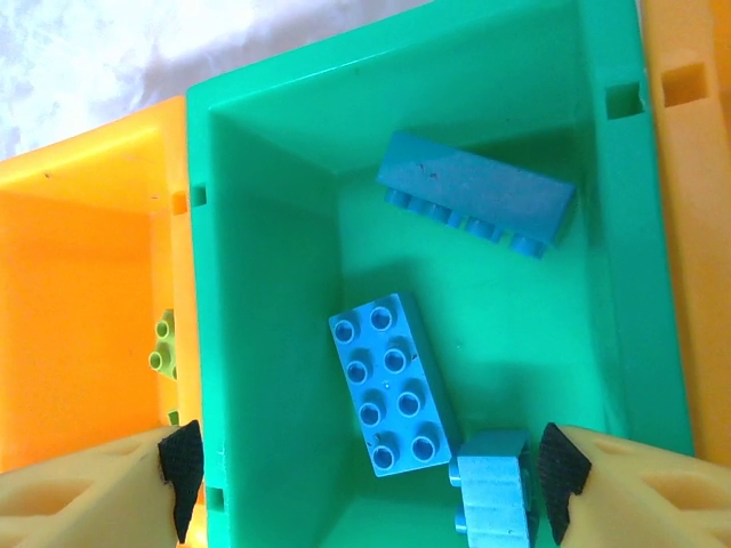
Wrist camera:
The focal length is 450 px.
closest between the orange-yellow plastic bin at (x=80, y=228) and the green open-top plastic bin at (x=274, y=136)	the green open-top plastic bin
object width the blue eight-stud brick at (x=391, y=383)	1.4 inches
deeper of the paler blue brick at (x=498, y=490) and the blue eight-stud brick at (x=391, y=383)	the blue eight-stud brick
